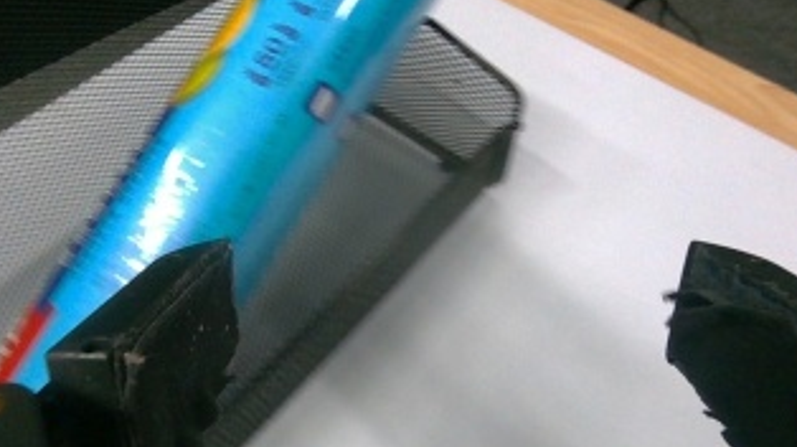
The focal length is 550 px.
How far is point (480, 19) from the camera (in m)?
0.369
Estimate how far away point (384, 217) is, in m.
0.290
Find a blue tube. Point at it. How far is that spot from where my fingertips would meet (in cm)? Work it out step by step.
Where the fingertips would meet: at (440, 288), depth ≈ 11.2 cm
Blue tube: at (229, 171), depth ≈ 16.9 cm
Ahead = object depth − fingertip depth = 16.9 − 11.2 = 5.7 cm
Right of the fingertips ≈ -6.0 cm
Down from the fingertips ≈ -3.2 cm
Distance = √(ahead² + right² + down²) = √(5.7² + (-6.0)² + (-3.2)²) = 8.9 cm
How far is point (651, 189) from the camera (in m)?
0.296
